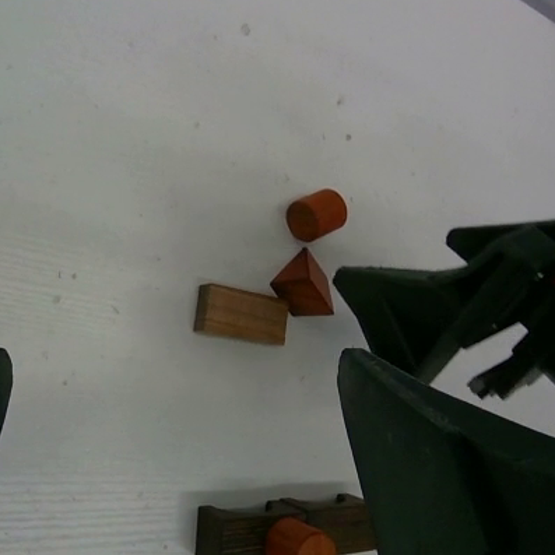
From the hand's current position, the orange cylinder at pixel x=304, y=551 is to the right.
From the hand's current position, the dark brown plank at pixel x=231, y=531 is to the right.
